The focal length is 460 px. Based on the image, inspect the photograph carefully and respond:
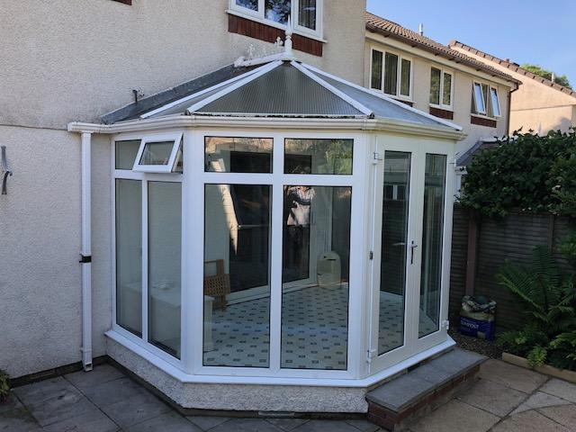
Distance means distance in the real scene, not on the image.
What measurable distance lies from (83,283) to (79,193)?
1.09 metres

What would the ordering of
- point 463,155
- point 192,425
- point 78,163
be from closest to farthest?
1. point 192,425
2. point 78,163
3. point 463,155

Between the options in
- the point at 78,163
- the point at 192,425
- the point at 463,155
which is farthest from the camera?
the point at 463,155

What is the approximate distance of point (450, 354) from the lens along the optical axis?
227 inches

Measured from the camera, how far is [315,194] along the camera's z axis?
15.6 feet

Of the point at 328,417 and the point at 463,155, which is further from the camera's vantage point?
the point at 463,155

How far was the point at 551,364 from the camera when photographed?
5902 mm

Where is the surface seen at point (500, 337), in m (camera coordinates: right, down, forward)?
(2.95, 1.68, 6.39)

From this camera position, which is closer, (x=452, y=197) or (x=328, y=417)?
(x=328, y=417)

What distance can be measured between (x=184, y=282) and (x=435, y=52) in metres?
11.8

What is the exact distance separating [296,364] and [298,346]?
21 cm

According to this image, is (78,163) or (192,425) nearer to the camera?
(192,425)

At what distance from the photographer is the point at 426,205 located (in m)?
5.45

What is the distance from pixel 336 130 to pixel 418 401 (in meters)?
2.87

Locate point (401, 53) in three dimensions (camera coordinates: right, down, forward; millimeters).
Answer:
(3235, -4615, 13102)

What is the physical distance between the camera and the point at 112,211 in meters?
5.88

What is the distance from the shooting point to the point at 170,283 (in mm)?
5152

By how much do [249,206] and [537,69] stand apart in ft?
172

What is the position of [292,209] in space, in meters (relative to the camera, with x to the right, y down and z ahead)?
(0.05, -0.07, 4.81)

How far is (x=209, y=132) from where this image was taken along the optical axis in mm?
4535

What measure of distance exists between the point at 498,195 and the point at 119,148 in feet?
18.1

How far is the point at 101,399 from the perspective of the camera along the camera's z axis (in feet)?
16.5

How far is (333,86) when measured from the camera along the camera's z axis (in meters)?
5.25
